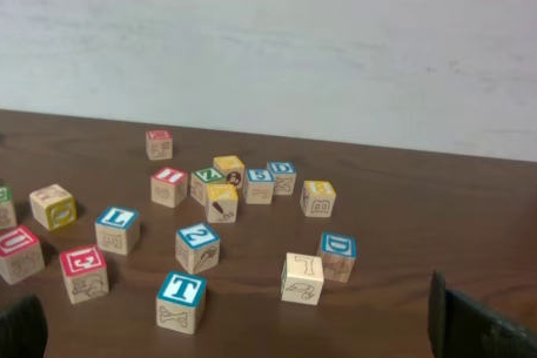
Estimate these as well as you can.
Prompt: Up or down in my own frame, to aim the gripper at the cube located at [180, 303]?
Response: down

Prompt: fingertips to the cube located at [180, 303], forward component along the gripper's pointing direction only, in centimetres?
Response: 14

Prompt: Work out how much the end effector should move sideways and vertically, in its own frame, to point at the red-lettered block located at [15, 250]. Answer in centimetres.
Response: left by 17; down by 10

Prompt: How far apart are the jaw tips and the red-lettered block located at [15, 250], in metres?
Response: 0.27

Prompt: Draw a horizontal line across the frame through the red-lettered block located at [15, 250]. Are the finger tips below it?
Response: yes

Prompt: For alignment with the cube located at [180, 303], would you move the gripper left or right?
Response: left

